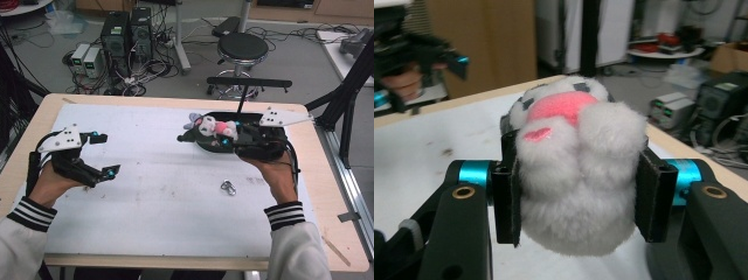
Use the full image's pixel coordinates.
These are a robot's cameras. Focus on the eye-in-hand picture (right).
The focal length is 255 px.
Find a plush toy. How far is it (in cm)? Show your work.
Position in the image: (578, 175)
Edges: (520, 166), (637, 166)
Size in pixels = 637 - 520 = 117 px
True size ≈ 3.8 cm
Distance from the camera = focal length * true size / size in pixels = 255 * 3.8 / 117 = 8.3 cm
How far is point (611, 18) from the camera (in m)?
2.241
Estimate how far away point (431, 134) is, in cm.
51.1
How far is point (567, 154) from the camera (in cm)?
8.0
